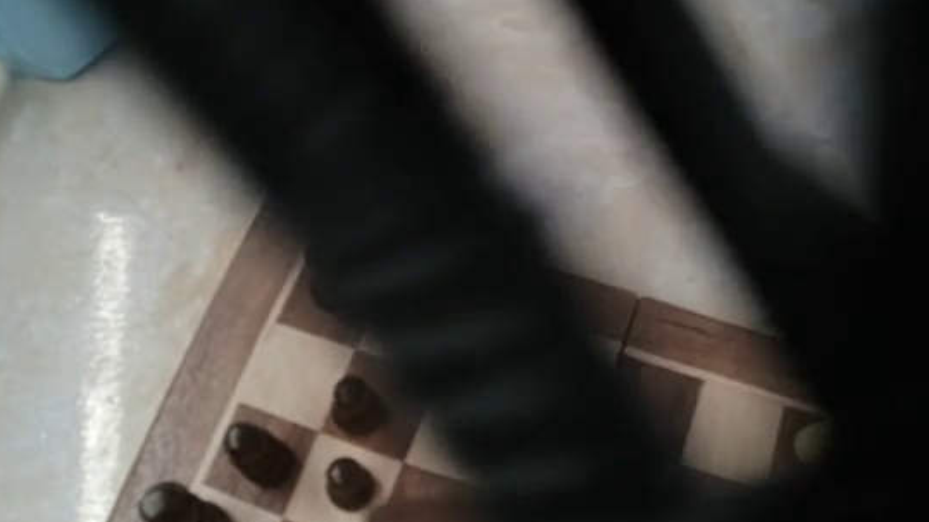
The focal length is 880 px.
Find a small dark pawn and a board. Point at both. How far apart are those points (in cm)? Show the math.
Small dark pawn: pixel (257, 453), depth ≈ 25.2 cm
Board: pixel (266, 360), depth ≈ 30.1 cm
Offset in the image plane ≈ 2.1 cm
Depth offset = 30.1 - 25.2 = 4.9 cm
Total distance = sqrt(offset in the image plane^2 + depth offset^2) = sqrt(2.1^2 + 4.9^2) = 5.3 cm
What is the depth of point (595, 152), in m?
0.365
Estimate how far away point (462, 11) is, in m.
0.399
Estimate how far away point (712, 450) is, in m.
0.283
